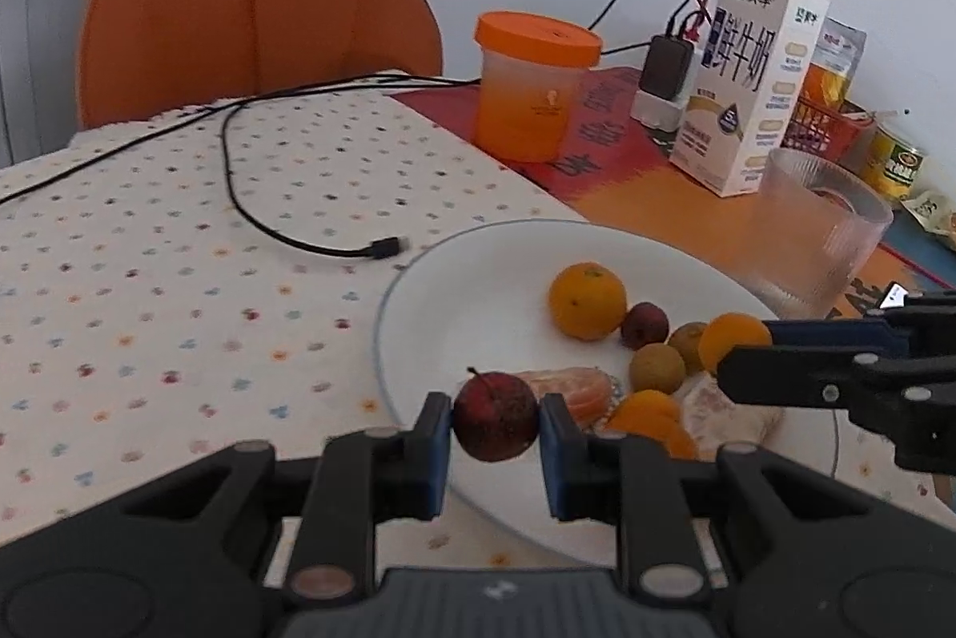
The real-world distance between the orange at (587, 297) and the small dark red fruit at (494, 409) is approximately 15.0 cm.
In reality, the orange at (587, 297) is 3.8 cm wide.
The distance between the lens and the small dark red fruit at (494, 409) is 13.8 cm.
